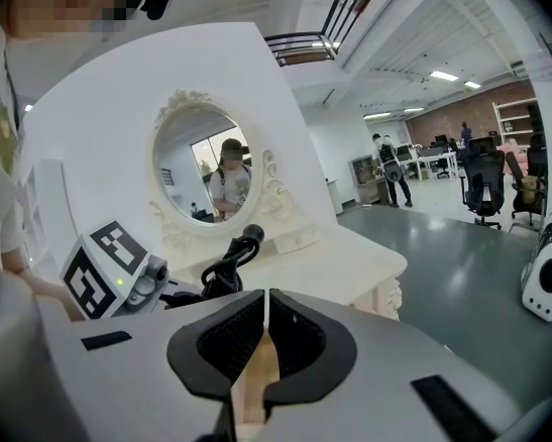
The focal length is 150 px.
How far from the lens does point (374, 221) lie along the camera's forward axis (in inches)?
94.62

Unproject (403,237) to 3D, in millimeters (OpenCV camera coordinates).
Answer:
(1657, 222, 1701)

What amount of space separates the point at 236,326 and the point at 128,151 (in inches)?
36.72

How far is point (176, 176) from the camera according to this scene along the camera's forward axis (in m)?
0.629

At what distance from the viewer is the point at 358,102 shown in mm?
3194

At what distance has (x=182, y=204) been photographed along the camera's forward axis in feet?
2.126

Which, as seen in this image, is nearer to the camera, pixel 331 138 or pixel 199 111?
pixel 199 111

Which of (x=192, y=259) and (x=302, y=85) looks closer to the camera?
(x=192, y=259)

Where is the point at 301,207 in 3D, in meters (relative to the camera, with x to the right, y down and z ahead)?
(0.113, -0.060, 0.679)

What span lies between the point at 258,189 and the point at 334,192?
9.538 ft

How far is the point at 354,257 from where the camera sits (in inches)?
16.23

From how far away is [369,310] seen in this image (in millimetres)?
362

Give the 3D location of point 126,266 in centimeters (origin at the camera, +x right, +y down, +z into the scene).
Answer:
(-13.2, 4.3, 9.8)

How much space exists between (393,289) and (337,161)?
3494mm

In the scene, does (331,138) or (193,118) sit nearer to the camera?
(193,118)

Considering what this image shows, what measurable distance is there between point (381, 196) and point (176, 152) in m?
4.109

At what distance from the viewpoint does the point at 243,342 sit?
0.239 ft

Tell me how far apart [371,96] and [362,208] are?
2.965 m

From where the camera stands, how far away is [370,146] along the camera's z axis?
334.6cm

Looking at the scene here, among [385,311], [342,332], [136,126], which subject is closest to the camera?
[342,332]

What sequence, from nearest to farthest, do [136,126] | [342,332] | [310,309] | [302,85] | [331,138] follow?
[342,332] → [310,309] → [136,126] → [302,85] → [331,138]

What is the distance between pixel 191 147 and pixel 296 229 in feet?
2.035

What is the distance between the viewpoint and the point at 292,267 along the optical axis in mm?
481
